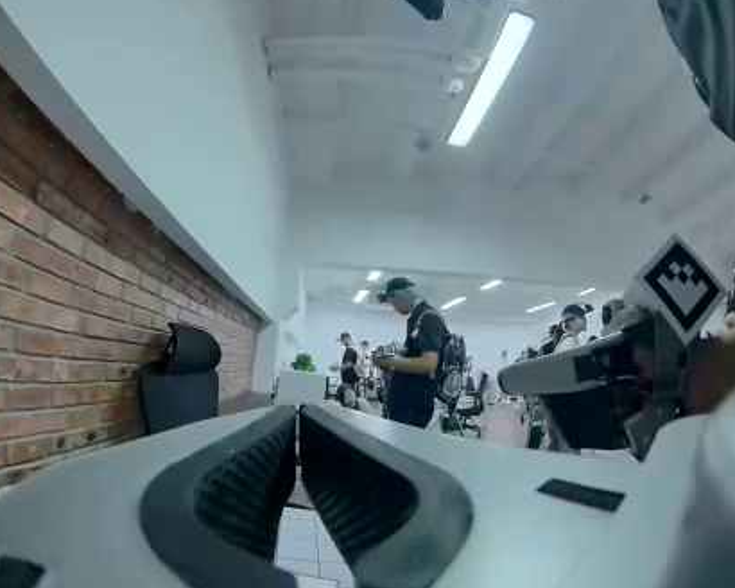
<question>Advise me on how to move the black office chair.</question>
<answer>Hold it by the sides of its backrest and move it slowly, keeping clear of the wall.</answer>
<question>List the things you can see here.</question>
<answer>Gripper fingers, a brick wall, a black chair, a green plant, ceiling lights, people in caps, a backpack and a black-and-white square marker.</answer>
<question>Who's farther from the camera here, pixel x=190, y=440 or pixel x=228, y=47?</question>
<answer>pixel x=228, y=47</answer>
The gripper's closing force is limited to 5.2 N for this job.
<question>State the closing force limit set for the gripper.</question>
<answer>5.2 N</answer>
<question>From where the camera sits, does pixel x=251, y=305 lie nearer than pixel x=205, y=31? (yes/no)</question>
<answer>no</answer>
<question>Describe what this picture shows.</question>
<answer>A wide-angle view past dark gripper fingers shows a bright white room with a brick wall on the left and several people in dark clothes and caps standing further back.</answer>
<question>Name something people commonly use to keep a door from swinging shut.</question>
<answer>A doorstop</answer>
